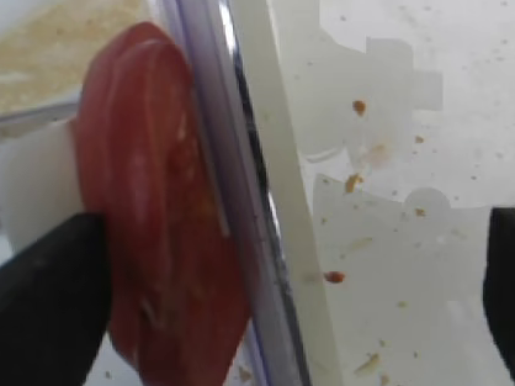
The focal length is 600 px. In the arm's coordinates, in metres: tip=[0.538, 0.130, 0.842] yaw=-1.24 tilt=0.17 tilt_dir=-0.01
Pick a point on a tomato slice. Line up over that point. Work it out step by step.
Tomato slice: at (179, 318)
Spot straight below the gripper: (284, 165)
Offset right in the picture ≈ -0.025 m
Offset up in the picture ≈ -0.016 m
Picture right, in the arm's axes = (cos(yaw), sin(yaw)) = (cos(-1.24), sin(-1.24)) = (0.325, -0.946)
Picture up, in the arm's axes = (-sin(yaw), cos(yaw)) = (0.946, 0.325)
Move = offset right × picture right + offset up × picture up = -0.025 × (0.325, -0.946) + (-0.016) × (0.946, 0.325) = (-0.023, 0.018) m
New position = tip + move = (0.538, 0.130) + (-0.023, 0.018) = (0.515, 0.148) m
Distance to move = √((-0.023)² + 0.018²) = 0.029 m
Already lined up (within 0.02 m)? 0.029 ≥ 0.02, so no
